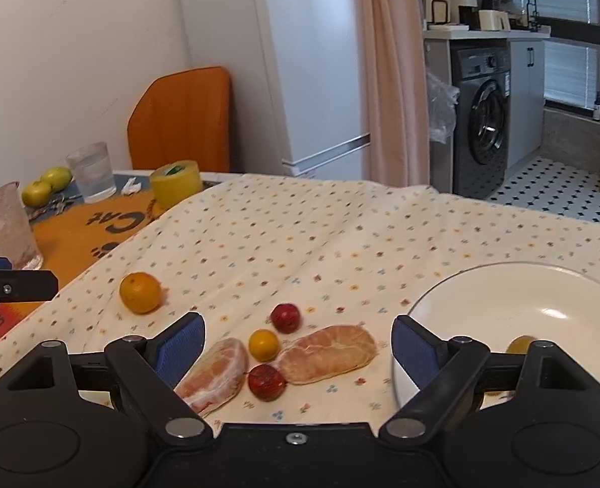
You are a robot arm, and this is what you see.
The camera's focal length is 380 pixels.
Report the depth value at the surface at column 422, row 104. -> 119.6 cm
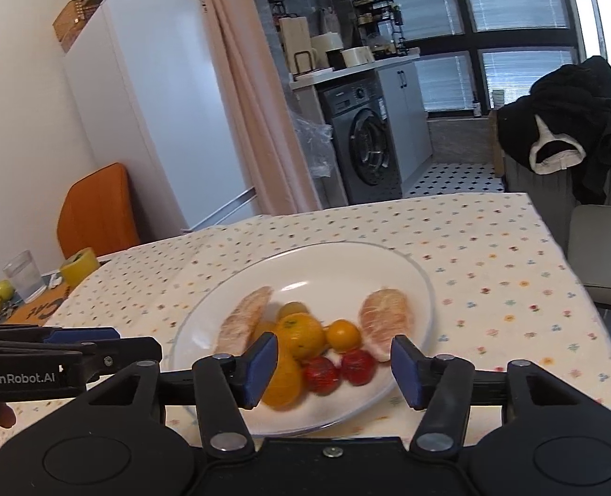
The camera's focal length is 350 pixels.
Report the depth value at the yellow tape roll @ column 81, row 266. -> 56.3 cm
